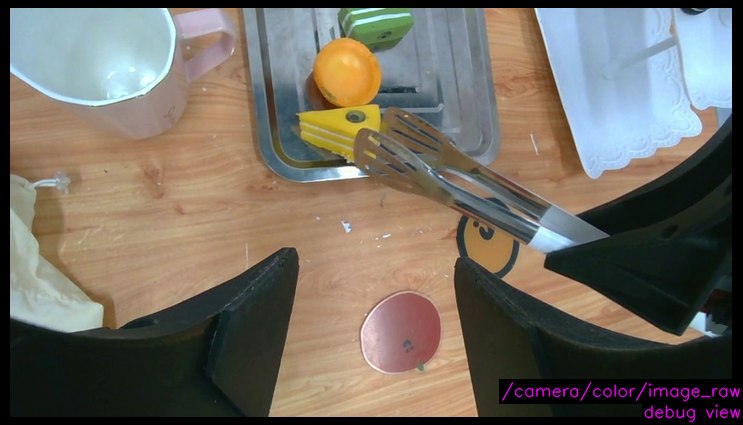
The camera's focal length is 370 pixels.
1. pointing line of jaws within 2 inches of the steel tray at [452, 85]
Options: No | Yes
No
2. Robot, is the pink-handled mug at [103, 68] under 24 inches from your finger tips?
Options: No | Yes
Yes
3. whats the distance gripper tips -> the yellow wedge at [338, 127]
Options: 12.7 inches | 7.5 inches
7.5 inches
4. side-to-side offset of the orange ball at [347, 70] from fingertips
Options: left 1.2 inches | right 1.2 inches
left 1.2 inches
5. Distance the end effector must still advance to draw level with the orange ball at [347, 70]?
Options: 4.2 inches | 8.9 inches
8.9 inches
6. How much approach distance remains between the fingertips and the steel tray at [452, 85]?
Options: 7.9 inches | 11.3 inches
11.3 inches
